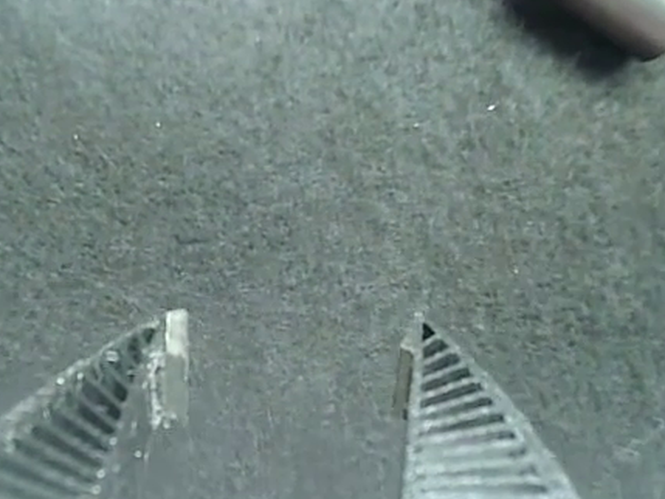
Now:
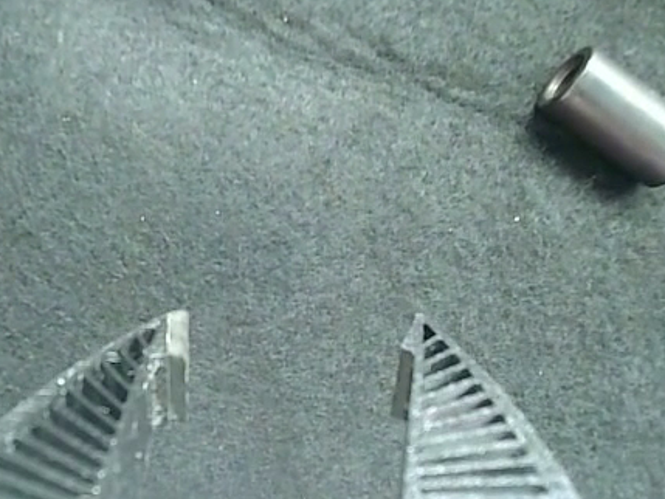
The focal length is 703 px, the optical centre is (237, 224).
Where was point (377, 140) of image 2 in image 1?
[332, 29]
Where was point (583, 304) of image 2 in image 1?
[563, 196]
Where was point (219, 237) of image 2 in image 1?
[161, 151]
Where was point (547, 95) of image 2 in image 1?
out of view
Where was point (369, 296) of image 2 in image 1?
[329, 202]
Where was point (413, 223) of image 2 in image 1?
[374, 120]
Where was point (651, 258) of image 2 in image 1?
[641, 140]
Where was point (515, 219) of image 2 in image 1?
[489, 108]
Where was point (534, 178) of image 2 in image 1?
[510, 60]
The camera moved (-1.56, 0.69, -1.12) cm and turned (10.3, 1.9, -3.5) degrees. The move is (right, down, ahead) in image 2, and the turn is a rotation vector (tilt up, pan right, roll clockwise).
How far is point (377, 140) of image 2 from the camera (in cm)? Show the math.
Match in image 1: (332, 29)
Lens distortion: small
Corrected for the turn = (332, 29) rotated by (-10.3, -1.9, 3.5) degrees = (313, 166)
Disparity in x = 313 - 377 = -64 px
Pixels from centre = 313 - 237 = 76 px
Depth = (focal length * move right - pixels from centre * move ahead) / disparity = (703 * (-1.56) - 76 * (-1.12)) / (-64) = (-1096.68 - (-85.12)) / (-64) = -1011.56 / (-64) = 15.8 cm
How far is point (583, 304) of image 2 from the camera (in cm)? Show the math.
Match in image 1: (563, 196)
Lens distortion: small
Corrected for the turn = (563, 196) rotated by (-10.3, -1.9, 3.5) degrees = (536, 342)
Disparity in x = 536 - 583 = -47 px
Pixels from centre = 536 - 237 = 299 px
Depth = (focal length * move right - pixels from centre * move ahead) / disparity = (703 * (-1.56) - 299 * (-1.12)) / (-47) = (-1096.68 - (-334.88)) / (-47) = -761.8 / (-47) = 16.2 cm
